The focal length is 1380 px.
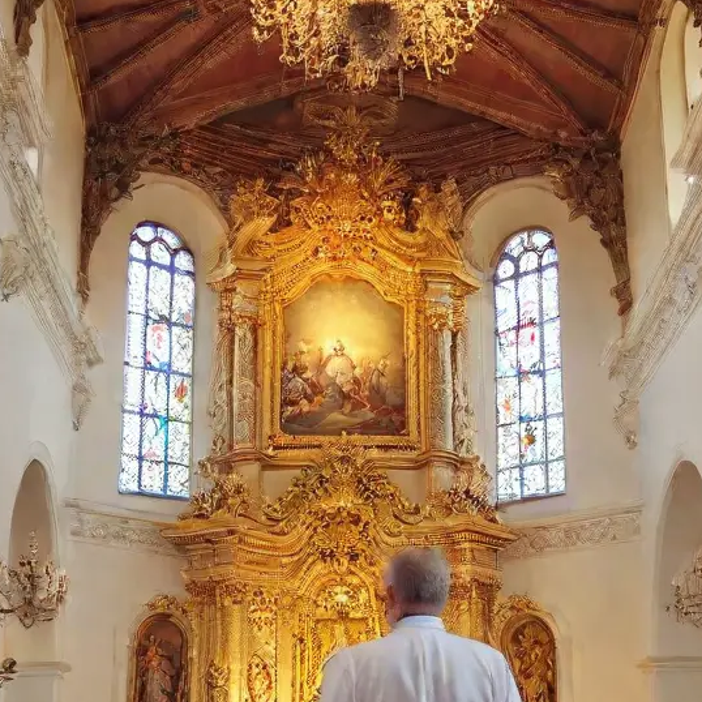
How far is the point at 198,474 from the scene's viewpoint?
734 inches

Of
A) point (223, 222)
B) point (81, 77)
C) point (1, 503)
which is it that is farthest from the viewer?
point (223, 222)

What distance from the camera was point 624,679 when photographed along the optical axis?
1678 cm

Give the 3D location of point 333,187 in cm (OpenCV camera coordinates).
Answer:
(-24, -228, 1958)

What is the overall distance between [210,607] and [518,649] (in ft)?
13.2

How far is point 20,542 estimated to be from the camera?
1570 centimetres

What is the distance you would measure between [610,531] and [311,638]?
405 cm

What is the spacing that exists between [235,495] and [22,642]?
10.7 feet

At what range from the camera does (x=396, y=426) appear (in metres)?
18.9

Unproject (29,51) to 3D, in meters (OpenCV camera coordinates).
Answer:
(-3.04, -2.82, 13.37)

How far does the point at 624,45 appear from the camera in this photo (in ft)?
55.6

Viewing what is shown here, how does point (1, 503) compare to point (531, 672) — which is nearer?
point (1, 503)

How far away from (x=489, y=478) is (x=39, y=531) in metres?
6.29

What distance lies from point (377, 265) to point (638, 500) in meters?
4.99

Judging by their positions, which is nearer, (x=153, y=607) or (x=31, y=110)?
(x=31, y=110)

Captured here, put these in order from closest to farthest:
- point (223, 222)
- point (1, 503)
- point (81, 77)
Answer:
point (1, 503), point (81, 77), point (223, 222)

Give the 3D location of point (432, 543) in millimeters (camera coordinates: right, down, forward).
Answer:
(1038, 2448, 17485)

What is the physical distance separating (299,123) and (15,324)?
827cm

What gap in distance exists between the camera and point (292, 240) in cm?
1945

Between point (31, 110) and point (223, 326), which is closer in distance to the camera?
point (31, 110)

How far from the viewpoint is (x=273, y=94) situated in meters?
19.2

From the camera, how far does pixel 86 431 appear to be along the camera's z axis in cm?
1773

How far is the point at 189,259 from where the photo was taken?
799 inches
